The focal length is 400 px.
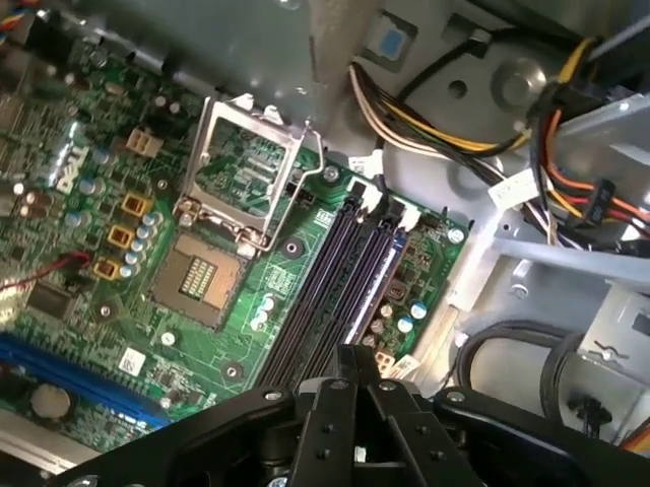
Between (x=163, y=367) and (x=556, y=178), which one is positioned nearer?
(x=556, y=178)

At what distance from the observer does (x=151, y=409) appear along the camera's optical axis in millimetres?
212

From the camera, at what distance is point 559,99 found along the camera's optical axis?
0.154 meters

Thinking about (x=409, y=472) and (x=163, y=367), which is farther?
(x=163, y=367)

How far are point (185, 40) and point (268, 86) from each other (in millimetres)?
34

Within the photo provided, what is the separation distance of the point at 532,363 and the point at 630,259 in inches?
5.41

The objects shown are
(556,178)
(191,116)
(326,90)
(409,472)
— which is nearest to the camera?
(409,472)

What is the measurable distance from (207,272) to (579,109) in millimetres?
182

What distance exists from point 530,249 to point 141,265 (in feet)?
0.618

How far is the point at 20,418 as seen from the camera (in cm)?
21.5

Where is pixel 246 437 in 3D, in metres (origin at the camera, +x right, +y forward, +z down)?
(-0.020, 0.099, 0.047)

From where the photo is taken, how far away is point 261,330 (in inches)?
8.41

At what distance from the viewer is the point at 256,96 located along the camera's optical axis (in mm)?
178

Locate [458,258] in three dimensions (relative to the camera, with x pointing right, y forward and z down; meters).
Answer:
(0.072, 0.218, 0.005)

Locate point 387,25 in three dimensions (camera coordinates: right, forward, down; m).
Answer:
(0.032, 0.208, -0.116)

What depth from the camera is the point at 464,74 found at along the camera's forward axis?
0.691 feet

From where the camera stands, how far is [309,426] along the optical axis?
0.298 ft

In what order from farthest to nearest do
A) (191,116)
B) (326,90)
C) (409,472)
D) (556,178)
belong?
(191,116) > (556,178) > (326,90) > (409,472)

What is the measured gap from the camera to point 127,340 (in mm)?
215

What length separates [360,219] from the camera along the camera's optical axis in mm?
202

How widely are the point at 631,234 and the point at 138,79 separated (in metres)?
0.266

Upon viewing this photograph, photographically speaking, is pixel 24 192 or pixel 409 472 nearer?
pixel 409 472

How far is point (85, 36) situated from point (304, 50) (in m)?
0.163
